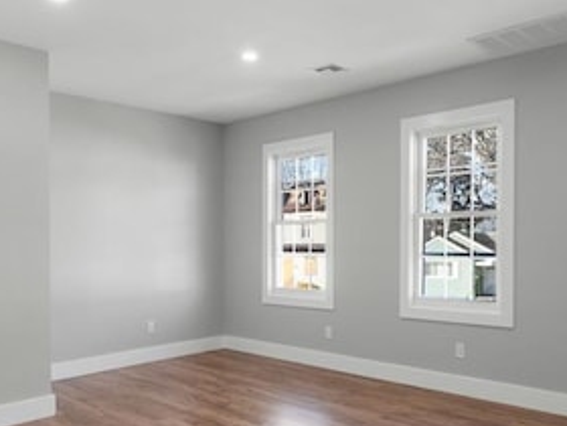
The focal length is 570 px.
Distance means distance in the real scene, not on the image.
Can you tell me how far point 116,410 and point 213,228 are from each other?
290cm

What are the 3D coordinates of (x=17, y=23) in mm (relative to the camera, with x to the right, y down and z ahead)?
(-1710, -1211, 3915)

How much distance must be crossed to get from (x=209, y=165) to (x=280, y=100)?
4.51 feet

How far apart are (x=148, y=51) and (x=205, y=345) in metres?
3.48

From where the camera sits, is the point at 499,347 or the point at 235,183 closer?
the point at 499,347

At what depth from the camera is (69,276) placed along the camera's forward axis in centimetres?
548

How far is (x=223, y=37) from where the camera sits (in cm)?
415

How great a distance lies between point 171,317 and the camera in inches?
248

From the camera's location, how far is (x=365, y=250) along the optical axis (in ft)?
17.8

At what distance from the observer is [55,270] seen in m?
5.38

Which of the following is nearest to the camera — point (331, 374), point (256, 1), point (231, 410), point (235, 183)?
point (256, 1)

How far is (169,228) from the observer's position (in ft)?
20.8

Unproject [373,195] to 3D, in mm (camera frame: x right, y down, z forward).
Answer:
(859, -149, 5375)

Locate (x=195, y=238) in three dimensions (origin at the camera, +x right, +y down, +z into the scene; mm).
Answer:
(-988, 307, 6618)

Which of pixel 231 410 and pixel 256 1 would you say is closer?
pixel 256 1

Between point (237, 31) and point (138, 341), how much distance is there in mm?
3420

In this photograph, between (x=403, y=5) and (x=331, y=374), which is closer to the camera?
(x=403, y=5)

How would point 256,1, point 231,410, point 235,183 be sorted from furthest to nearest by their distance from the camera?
point 235,183 > point 231,410 > point 256,1

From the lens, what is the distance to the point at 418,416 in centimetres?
399

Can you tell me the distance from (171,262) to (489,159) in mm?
3491

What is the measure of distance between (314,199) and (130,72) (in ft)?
7.27

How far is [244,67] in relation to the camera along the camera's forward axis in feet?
15.9

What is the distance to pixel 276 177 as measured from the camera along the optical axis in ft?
21.2
